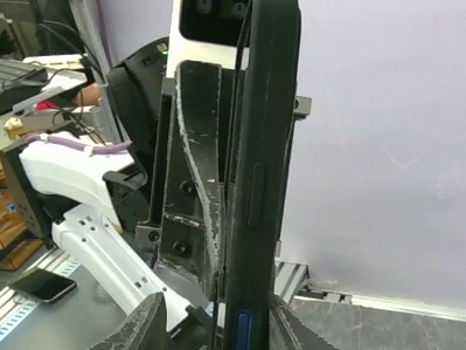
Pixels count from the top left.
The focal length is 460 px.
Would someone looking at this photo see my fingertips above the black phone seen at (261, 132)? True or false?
false
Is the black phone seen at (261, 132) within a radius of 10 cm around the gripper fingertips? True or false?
true
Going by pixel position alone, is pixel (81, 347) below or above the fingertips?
below
